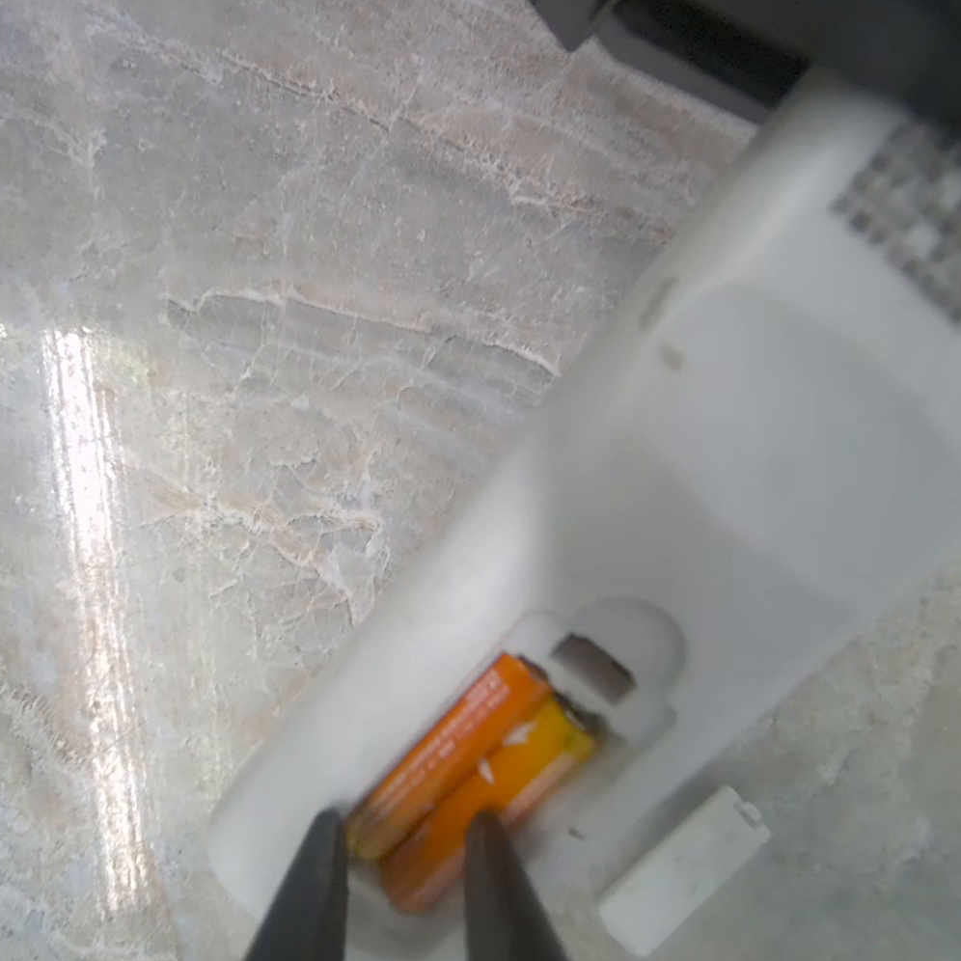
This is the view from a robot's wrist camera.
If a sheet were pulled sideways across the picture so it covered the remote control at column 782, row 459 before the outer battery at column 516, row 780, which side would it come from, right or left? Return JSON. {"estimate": "right"}
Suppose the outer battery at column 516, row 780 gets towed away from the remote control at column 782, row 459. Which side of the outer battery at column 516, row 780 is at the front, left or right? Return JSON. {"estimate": "left"}
